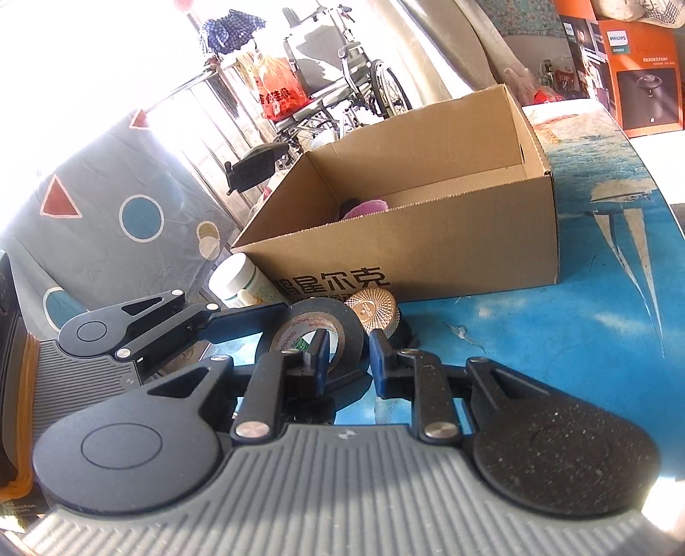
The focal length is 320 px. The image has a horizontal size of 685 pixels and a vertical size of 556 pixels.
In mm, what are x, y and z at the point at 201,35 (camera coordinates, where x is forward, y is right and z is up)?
(1240, -766, 1194)

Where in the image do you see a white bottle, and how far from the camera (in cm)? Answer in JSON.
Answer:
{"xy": [238, 278], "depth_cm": 30.5}

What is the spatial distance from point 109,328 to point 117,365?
3.1 centimetres

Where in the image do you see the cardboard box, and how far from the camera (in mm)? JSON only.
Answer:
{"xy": [428, 240], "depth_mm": 247}

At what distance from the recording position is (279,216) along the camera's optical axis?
41.2 cm

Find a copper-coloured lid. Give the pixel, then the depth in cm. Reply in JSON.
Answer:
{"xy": [373, 312], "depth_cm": 26.9}

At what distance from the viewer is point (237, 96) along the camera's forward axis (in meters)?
1.793

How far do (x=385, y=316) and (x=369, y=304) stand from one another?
21 millimetres

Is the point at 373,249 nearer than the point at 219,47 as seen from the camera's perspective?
Yes

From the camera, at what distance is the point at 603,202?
0.267 m

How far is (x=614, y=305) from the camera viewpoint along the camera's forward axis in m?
0.195

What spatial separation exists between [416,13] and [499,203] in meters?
1.202

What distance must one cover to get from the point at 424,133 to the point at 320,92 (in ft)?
5.105

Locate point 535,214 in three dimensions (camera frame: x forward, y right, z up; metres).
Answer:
(0.198, 0.134, 0.034)

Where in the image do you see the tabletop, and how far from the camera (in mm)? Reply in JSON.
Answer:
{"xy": [557, 342], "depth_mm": 208}

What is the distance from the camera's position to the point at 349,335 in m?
0.152

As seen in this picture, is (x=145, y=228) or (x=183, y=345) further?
(x=145, y=228)

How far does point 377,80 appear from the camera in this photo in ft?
4.805

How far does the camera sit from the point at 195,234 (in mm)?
1458

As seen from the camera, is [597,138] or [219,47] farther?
[219,47]

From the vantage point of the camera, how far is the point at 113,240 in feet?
3.585
